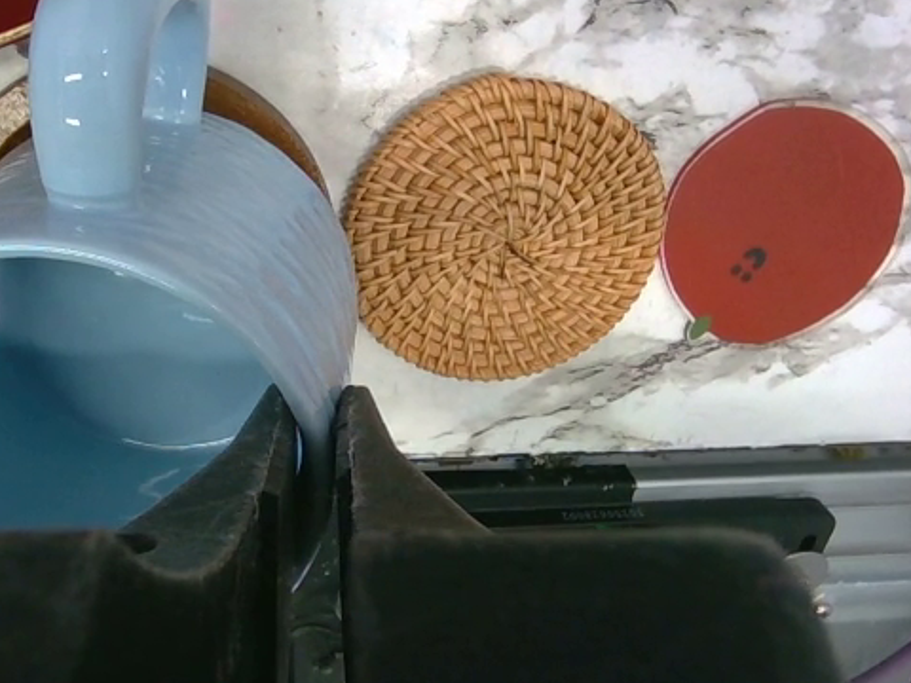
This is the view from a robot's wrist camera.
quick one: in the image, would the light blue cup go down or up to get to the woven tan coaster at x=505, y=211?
up

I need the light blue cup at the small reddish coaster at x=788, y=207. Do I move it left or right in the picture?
right

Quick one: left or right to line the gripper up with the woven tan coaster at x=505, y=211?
right

